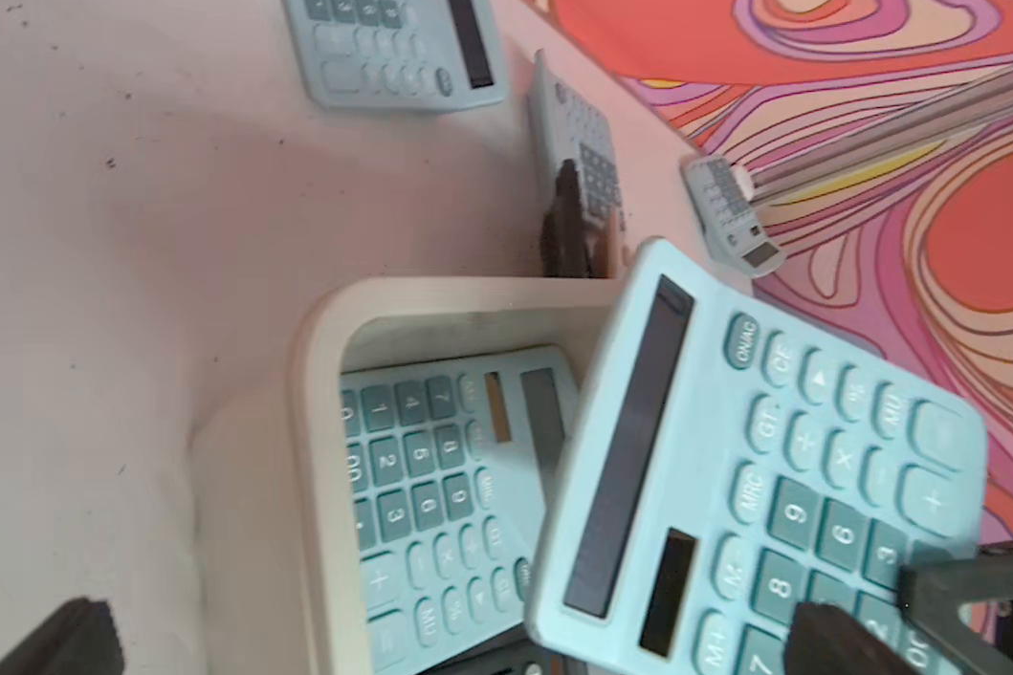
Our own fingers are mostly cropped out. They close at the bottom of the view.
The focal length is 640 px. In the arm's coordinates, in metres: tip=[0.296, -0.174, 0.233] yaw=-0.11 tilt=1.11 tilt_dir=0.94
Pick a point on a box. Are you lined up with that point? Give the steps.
Box: pixel (324, 557)
Where the gripper would land, going straight down: (63, 610)
Gap right in the image ≈ 0.021 m
Gap up in the image ≈ 0.014 m
Image right, in the arm's axes = (cos(yaw), sin(yaw)) = (cos(-0.11), sin(-0.11)) = (0.994, -0.110)
Image up, in the arm's axes = (-sin(yaw), cos(yaw)) = (0.110, 0.994)
Move = gap right × image right + gap up × image up = 0.021 × (0.994, -0.110) + 0.014 × (0.110, 0.994) = (0.022, 0.012) m
New position = tip + move = (0.296, -0.174) + (0.022, 0.012) = (0.318, -0.162) m
Distance to move = √(0.022² + 0.012²) = 0.025 m
Lined up (within 0.02 m)? 0.025 ≥ 0.02, so no
